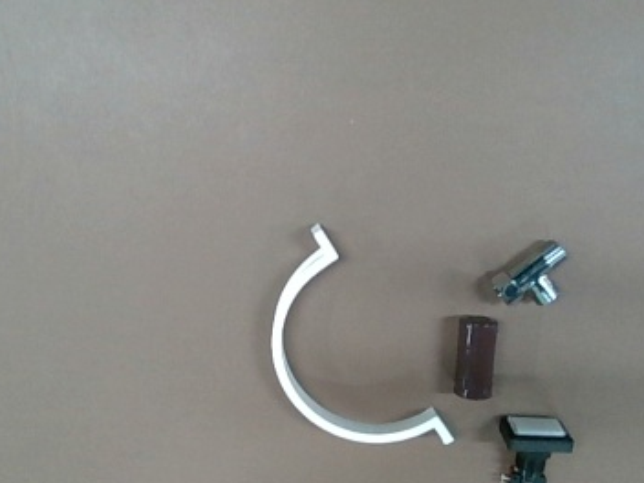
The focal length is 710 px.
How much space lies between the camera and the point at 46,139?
1.751ft

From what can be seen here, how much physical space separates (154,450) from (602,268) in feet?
1.272

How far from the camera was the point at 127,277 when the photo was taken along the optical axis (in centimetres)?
55.0

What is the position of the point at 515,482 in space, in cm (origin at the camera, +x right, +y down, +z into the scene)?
(15.7, 19.6, 57.0)

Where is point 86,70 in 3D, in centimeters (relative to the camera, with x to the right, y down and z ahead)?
(-17.5, -12.7, 52.8)

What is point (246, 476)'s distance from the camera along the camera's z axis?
1.885ft

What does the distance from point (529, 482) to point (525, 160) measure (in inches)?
10.10

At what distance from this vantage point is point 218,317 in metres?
0.556

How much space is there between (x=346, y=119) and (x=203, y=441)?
28.1 cm

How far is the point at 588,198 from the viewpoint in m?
0.552

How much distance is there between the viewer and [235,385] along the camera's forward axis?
56.4cm

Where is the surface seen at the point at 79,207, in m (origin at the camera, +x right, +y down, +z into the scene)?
(-0.186, -0.026, 0.541)

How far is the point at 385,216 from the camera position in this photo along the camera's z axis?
0.549 m

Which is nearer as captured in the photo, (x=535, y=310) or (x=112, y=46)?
(x=112, y=46)

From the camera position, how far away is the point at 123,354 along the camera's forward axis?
0.558m

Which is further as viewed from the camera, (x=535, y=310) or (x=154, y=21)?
(x=535, y=310)

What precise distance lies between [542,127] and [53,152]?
371 millimetres

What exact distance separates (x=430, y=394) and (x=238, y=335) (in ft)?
0.530

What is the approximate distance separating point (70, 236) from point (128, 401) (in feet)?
0.457

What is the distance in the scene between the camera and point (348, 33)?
0.530 metres
